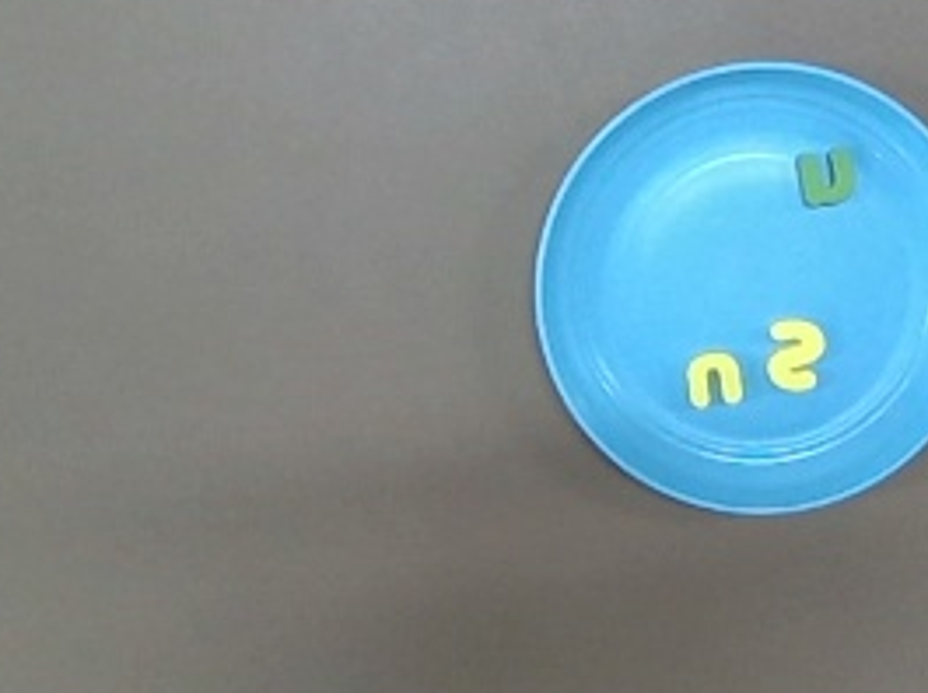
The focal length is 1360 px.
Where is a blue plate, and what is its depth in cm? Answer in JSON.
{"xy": [761, 278], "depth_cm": 60.5}
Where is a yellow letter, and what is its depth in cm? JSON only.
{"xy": [800, 341], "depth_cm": 60.5}
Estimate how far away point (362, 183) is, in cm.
60.6
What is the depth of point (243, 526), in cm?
61.8
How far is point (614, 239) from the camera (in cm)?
60.1
